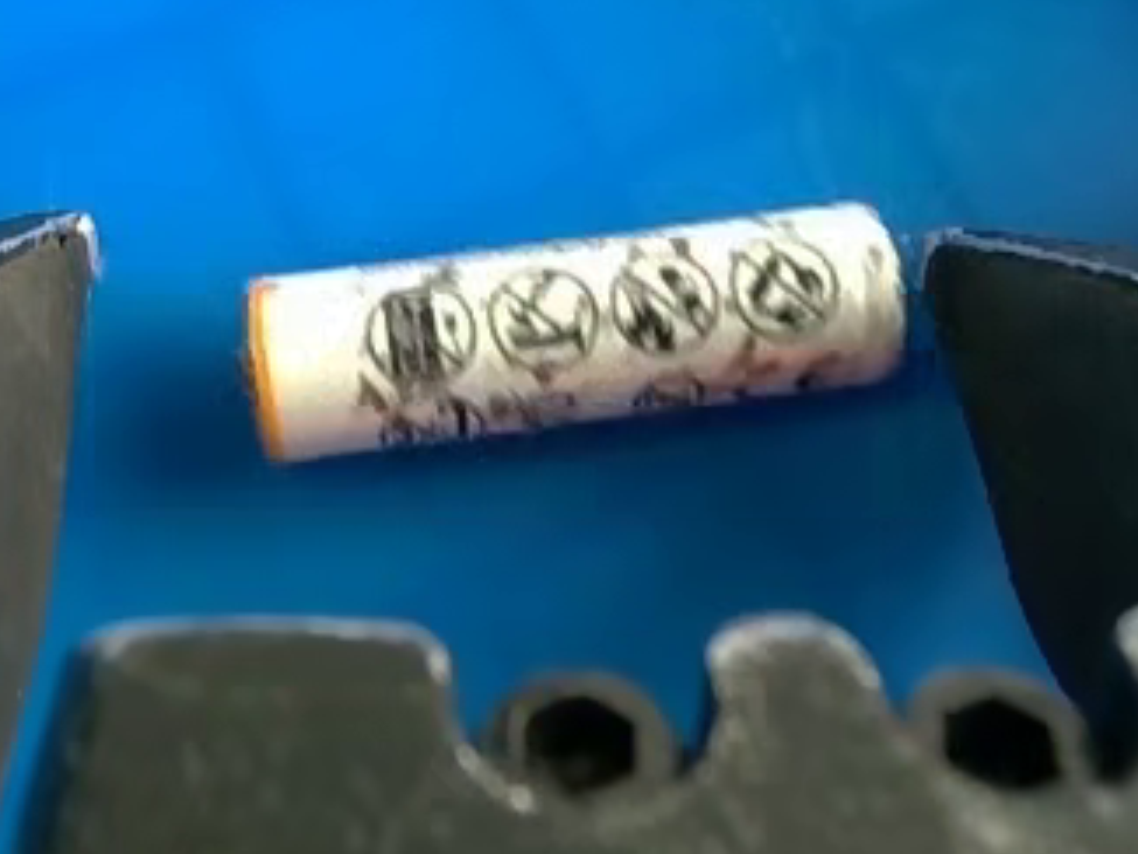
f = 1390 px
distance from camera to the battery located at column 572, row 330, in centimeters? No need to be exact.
10 cm.
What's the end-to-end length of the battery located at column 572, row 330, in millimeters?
49 mm.
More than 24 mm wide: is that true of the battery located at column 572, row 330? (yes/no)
No.
